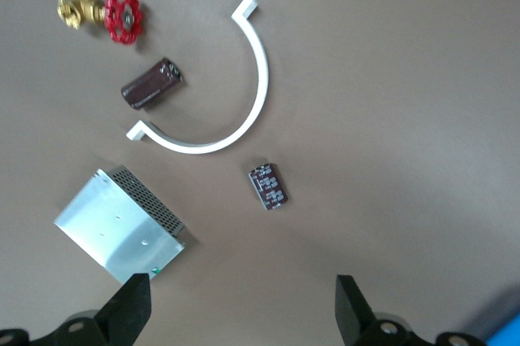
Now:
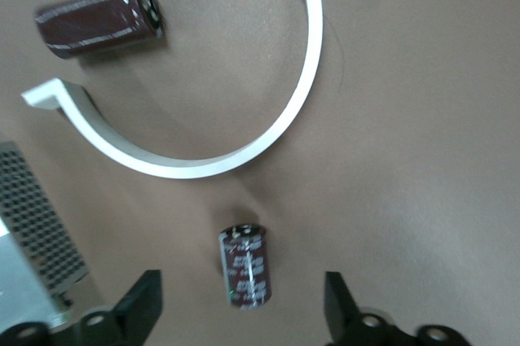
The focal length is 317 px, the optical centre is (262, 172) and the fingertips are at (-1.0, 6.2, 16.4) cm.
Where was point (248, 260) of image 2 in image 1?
[267, 180]
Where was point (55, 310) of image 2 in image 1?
[177, 242]
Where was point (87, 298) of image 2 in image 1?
[188, 239]
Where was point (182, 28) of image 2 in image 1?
[191, 72]
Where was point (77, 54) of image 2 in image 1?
[144, 105]
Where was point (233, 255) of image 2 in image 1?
[258, 180]
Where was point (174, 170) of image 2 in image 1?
[212, 146]
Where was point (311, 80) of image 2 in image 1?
[266, 75]
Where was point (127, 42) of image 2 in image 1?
[167, 90]
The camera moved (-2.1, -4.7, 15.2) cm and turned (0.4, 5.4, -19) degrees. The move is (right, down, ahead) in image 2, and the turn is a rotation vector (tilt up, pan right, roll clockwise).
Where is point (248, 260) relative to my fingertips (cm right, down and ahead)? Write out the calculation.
Match in image 1: (267, 180)
Lens distortion: small
Corrected for the turn = (267, 180) rotated by (-0.4, -5.4, 19) degrees = (234, 178)
Parallax in y = 178 − 260 = -82 px
Pixels from centre = 178 − 172 = 6 px
Depth = (focal length × move down − pixels from centre × move ahead) / parallax = (317 × (-4.7) − 6 × 15.2) / (-82) = (-1489.9 − 91.2) / (-82) = -1581.1 / (-82) = 19.3 cm
Right of the camera = (x − centre x) × depth / focal length = (248 − 262) × 19.3 / 317 = -0.9 cm
Down from the camera = (y − centre y) × depth / focal length = (260 − 172) × 19.3 / 317 = 5.4 cm
From the fingertips = (right, down, depth) − fingertips = (-0.9, 5.4, 19.3) − (-1.0, 6.2, 16.4) = (0.1, -0.8, 2.9) cm
Between the fingers? no
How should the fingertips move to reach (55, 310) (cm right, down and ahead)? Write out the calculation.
Match in image 1: (177, 242)
Lens distortion: small
Corrected for the turn = (177, 242) rotated by (-0.4, -5.4, 19) degrees = (125, 209)
Parallax in y = 209 − 310 = -101 px
Pixels from centre = 209 − 172 = 37 px
Depth = (focal length × move down − pixels from centre × move ahead) / parallax = (317 × (-4.7) − 37 × 15.2) / (-101) = (-1489.9 − 562.4) / (-101) = -2052.3 / (-101) = 20.3 cm
Right of the camera ≈ -13.4 cm
Down from the camera ≈ 8.9 cm
From the fingertips = (right, down, depth) − fingertips = (-13.4, 8.9, 20.3) − (-1.0, 6.2, 16.4) = (-12.4, 2.7, 3.9) cm
Between the fingers? no
